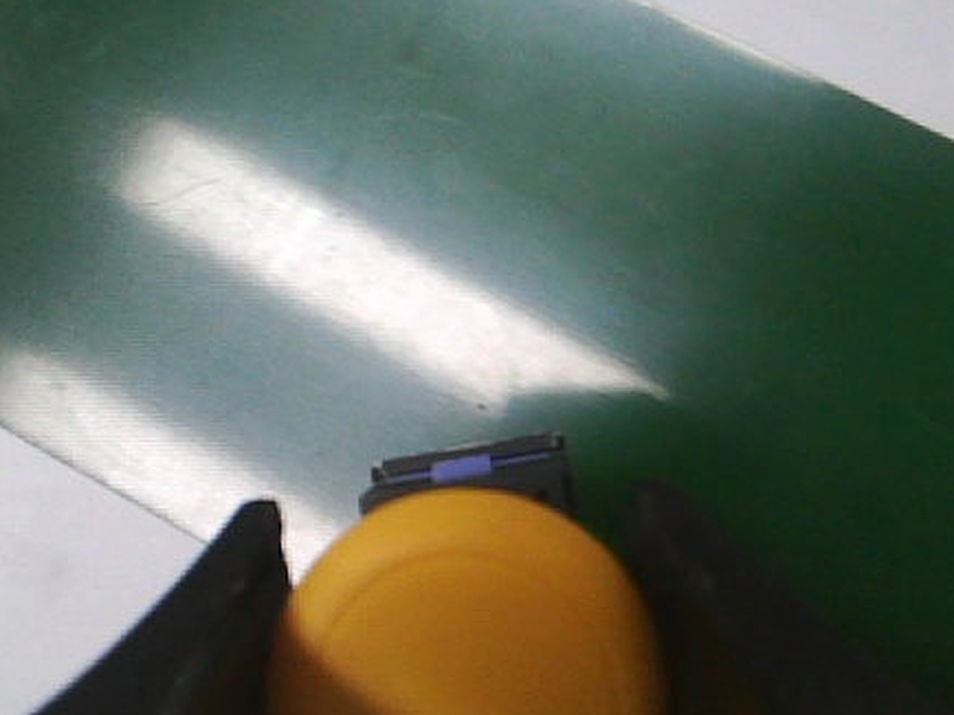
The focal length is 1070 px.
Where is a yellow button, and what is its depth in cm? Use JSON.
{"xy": [467, 683], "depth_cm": 9.2}
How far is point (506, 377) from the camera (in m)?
0.220
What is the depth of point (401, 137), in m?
0.229
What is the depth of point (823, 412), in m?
0.210
